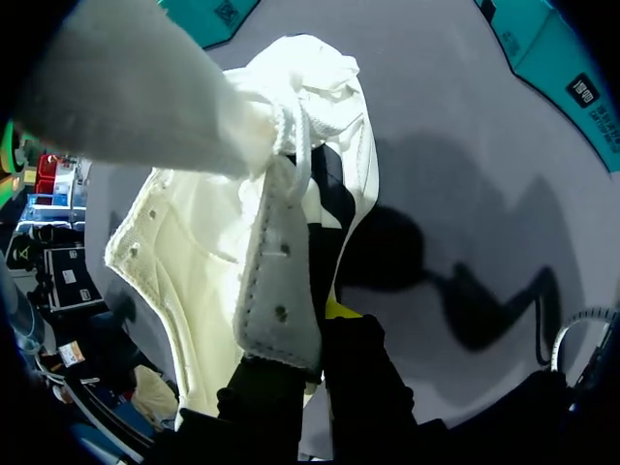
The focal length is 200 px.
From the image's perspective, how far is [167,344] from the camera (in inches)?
8.92

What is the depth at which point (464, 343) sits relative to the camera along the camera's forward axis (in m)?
0.128

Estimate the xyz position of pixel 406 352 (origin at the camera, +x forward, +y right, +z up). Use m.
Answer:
(0.143, 0.082, -0.115)

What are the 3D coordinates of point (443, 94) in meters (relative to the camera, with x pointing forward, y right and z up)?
(0.136, 0.121, 0.120)

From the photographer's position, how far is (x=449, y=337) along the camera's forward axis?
13.3cm

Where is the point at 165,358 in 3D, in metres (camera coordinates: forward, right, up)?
(0.234, -0.269, -0.245)

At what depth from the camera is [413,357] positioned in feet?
0.464

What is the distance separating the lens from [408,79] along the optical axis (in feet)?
0.475

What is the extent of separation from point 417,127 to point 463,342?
20.0 centimetres

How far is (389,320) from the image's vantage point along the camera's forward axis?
0.149m

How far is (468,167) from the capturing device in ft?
0.437

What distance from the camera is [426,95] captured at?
0.141m

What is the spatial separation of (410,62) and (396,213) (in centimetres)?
15.8

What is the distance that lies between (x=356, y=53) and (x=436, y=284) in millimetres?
232

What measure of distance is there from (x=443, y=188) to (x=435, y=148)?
0.034 meters

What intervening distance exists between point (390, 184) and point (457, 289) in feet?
0.346

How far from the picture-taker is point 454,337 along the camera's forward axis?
0.433 ft

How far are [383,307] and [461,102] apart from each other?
0.662 feet

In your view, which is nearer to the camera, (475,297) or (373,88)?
(475,297)
